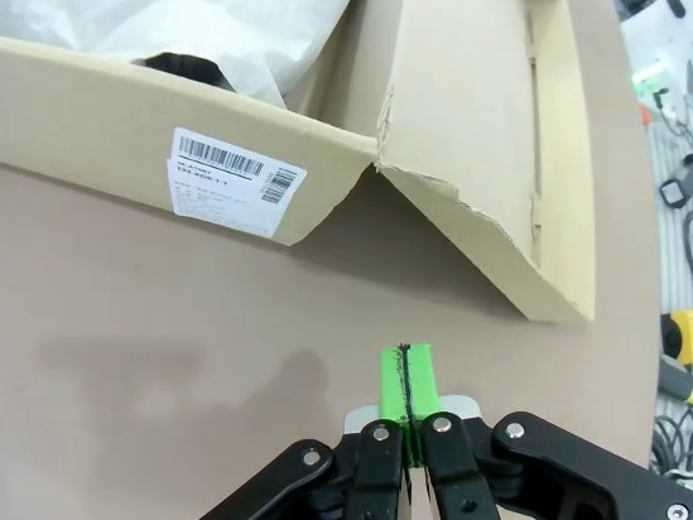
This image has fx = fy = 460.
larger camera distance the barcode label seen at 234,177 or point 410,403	The barcode label seen at 234,177
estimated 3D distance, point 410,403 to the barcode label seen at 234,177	103 mm
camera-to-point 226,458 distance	214 mm
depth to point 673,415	524 mm
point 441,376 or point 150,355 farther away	Point 441,376
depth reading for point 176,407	211 mm
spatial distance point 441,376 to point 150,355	168 mm
